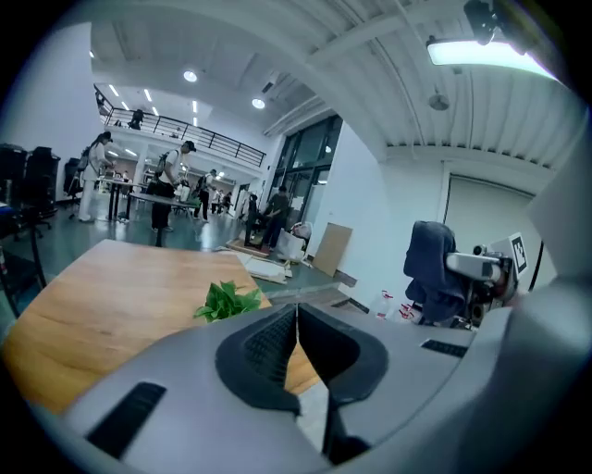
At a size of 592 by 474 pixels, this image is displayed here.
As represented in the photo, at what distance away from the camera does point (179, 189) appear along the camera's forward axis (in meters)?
1.480

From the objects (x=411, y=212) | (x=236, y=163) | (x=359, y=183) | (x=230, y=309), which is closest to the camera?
(x=230, y=309)

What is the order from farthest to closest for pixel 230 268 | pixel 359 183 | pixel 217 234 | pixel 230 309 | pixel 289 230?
pixel 289 230 > pixel 217 234 > pixel 359 183 > pixel 230 268 > pixel 230 309

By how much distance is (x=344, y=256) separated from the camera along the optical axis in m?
2.693

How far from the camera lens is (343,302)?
2112 mm

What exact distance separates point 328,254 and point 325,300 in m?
1.153

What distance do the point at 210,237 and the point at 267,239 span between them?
132.6 centimetres

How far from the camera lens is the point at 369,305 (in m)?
2.134

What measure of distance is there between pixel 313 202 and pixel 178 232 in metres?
3.561

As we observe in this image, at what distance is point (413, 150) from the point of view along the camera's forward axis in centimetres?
171.2

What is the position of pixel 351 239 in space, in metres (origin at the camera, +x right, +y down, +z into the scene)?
(1.108, 0.058, 2.640)

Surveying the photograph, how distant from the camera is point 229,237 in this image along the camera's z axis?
3250 mm

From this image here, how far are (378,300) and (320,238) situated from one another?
70.38 inches

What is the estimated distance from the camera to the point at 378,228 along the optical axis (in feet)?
7.471

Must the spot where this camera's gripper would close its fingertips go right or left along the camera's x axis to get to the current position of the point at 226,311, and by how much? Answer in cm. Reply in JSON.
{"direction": "left", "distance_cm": 20.6}

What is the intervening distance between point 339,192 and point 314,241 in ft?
4.290

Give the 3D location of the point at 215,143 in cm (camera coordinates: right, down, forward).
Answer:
(-367.5, -421.8, 514.9)

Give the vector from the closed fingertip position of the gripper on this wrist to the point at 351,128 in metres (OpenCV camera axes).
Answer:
(0.828, -1.667, 1.579)

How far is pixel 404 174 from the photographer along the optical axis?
77.61 inches

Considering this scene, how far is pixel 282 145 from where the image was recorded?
19.188ft

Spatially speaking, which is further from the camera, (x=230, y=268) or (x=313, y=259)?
(x=313, y=259)

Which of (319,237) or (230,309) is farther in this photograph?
(319,237)

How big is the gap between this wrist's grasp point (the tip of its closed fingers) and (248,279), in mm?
813

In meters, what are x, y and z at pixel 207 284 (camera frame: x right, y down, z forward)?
(-0.458, 0.251, 0.634)

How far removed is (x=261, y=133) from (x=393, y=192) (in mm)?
6942

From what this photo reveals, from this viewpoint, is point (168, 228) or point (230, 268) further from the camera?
point (168, 228)

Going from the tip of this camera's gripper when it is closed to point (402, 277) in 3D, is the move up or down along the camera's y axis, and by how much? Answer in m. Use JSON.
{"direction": "down", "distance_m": 0.593}
